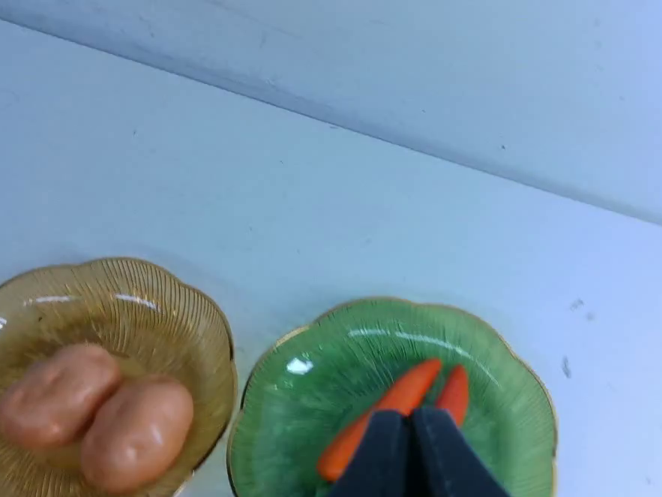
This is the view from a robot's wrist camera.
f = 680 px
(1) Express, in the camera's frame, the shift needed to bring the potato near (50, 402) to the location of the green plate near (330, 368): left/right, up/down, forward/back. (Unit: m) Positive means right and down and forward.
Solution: [+0.198, -0.014, +0.080]
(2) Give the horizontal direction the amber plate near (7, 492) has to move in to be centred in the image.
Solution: right
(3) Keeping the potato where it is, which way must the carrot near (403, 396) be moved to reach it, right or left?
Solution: left
